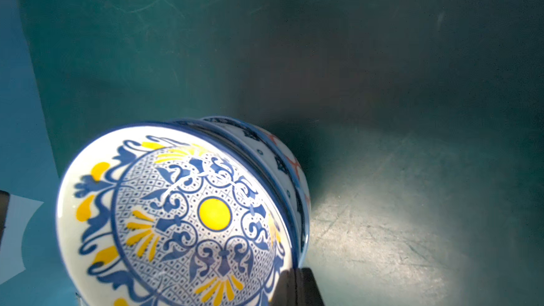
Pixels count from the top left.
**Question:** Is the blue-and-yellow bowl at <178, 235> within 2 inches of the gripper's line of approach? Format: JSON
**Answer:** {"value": false}

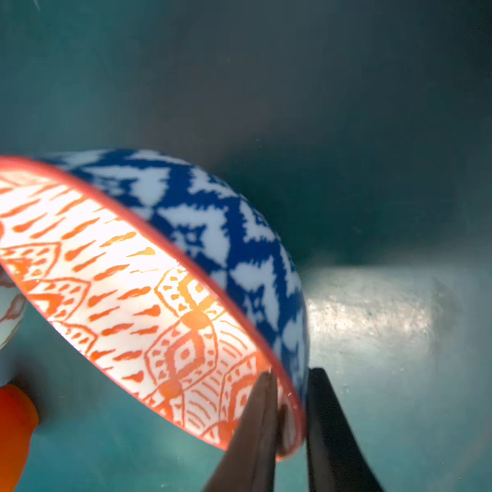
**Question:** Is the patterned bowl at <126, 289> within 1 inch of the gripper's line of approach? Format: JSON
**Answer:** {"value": false}

